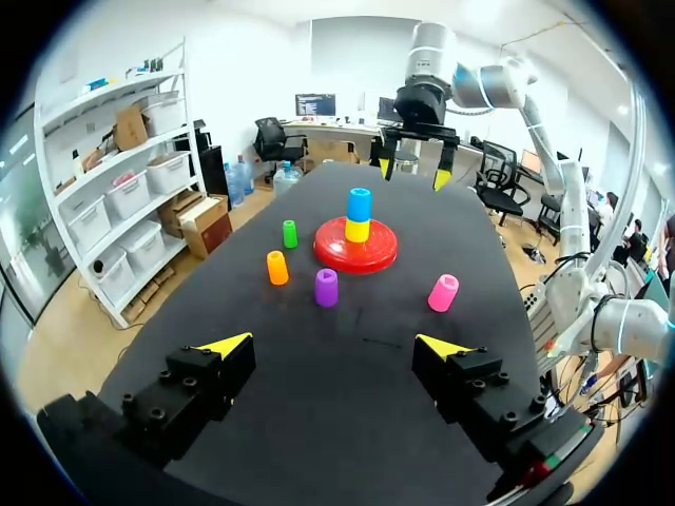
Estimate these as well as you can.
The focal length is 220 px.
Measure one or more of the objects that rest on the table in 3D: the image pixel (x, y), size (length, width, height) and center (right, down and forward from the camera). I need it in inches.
purple plastic cup: [326, 280], [1.3, 1.1, 1.9], [-0.6, 2.2, 13.5] in
pink plastic cup: [442, 295], [1.6, 1.3, 2.1], [6.7, 2.6, 13.0] in

